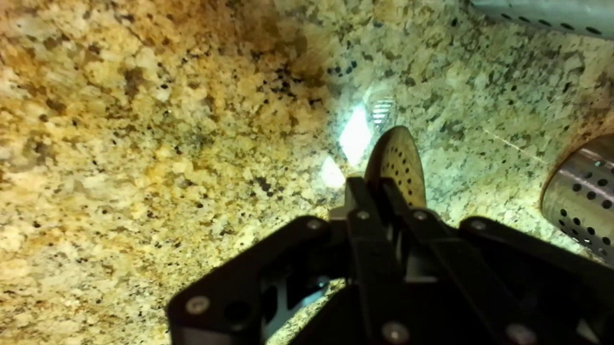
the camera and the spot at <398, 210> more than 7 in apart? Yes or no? no
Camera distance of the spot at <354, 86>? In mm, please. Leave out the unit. 259
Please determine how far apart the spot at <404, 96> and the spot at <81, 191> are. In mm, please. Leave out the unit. 243
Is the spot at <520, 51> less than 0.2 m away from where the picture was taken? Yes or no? no
